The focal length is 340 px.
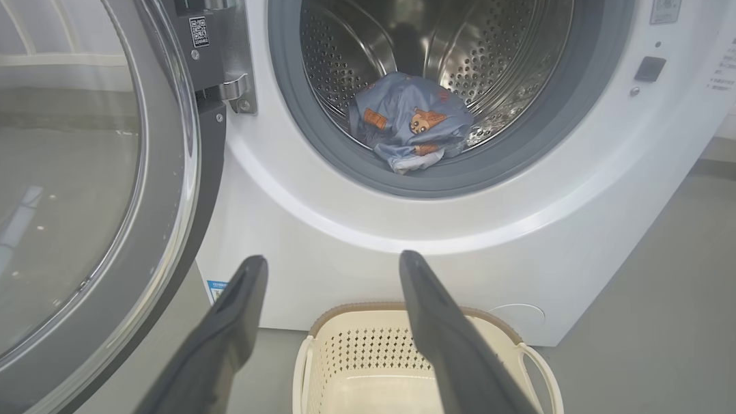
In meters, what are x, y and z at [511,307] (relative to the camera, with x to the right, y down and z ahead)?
(0.203, 0.143, 0.490)

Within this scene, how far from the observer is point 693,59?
0.300 metres

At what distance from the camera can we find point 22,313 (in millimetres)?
171

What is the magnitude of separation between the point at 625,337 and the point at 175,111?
0.745m

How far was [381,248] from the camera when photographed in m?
0.425

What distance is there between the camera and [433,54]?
59.9cm

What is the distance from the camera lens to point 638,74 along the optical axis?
317 mm

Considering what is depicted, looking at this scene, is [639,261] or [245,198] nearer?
[245,198]

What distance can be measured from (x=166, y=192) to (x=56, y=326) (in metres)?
0.105

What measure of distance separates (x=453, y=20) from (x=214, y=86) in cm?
46.6

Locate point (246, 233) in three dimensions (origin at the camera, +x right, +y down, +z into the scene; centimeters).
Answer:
(-15.0, 3.3, 40.2)

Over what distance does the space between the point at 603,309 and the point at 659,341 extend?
93 mm

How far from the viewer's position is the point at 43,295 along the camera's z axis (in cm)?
18.0

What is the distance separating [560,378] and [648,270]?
1.287 feet

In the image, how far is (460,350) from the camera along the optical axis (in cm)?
7.1

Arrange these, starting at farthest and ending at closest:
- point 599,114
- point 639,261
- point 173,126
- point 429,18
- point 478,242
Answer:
point 639,261
point 429,18
point 478,242
point 599,114
point 173,126

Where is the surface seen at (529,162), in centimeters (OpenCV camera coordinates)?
(17.4, -4.8, 37.1)

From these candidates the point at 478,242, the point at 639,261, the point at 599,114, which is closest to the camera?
the point at 599,114

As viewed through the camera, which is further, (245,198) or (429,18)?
(429,18)

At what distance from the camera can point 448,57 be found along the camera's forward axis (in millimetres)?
602

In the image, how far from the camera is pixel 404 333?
479mm

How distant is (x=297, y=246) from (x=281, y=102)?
7.07 inches

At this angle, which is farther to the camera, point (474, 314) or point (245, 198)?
point (474, 314)
